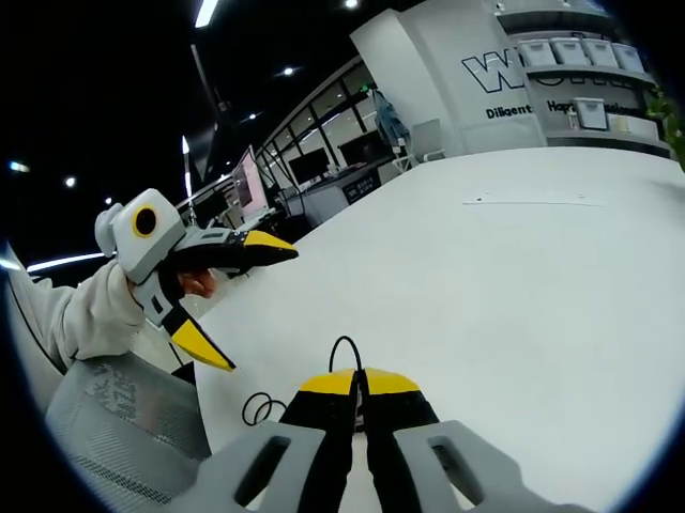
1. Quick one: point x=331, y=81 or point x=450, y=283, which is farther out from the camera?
The more distant is point x=331, y=81.
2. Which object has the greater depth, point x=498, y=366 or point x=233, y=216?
Farther: point x=233, y=216
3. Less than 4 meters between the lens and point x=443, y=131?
Yes
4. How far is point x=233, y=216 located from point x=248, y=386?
The distance is about 4.706 meters.
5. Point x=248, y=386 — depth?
Looks like 0.225 meters.
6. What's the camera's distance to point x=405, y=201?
Depth: 0.581 meters.
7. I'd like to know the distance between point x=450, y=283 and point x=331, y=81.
That's roughly 4.083 meters.
